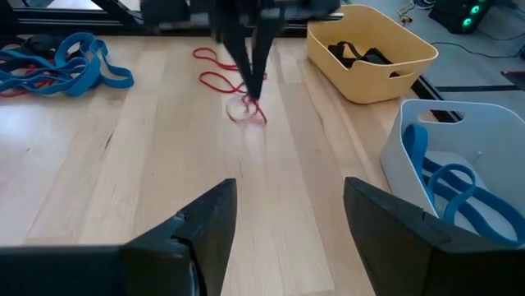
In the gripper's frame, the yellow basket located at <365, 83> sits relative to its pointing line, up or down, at 0.006 metres up.
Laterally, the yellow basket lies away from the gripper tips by 0.140 metres right.
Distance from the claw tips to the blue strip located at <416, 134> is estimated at 0.267 metres.
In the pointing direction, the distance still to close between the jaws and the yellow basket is 0.302 metres.
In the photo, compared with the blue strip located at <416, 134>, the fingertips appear lower.
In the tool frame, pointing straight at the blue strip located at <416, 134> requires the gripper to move down.
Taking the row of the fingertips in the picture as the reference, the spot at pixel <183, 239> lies below it.
